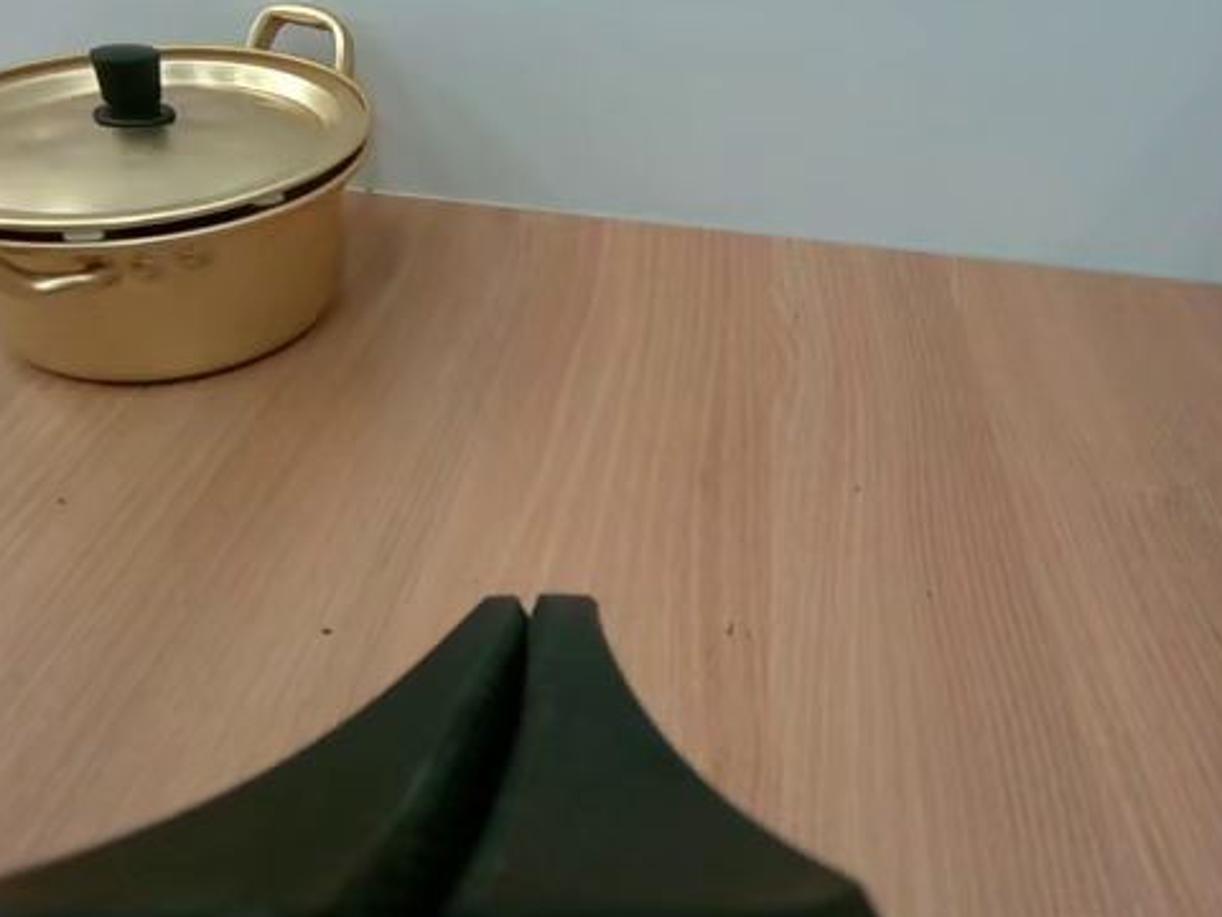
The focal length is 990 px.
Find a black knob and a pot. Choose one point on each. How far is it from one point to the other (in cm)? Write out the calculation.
Black knob: at (128, 67), depth ≈ 34.4 cm
Pot: at (128, 199), depth ≈ 31.3 cm
Difference in the image plane ≈ 5.5 cm
Depth difference = 34.4 − 31.3 = 3.1 cm
Total distance = √(difference in the image plane² + depth difference²) = √(5.5² + 3.1²) = 6.3 cm
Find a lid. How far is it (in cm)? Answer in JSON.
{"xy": [123, 136], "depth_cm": 34.6}
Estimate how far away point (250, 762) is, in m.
0.237
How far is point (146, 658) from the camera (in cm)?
25.9
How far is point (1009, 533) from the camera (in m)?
0.323
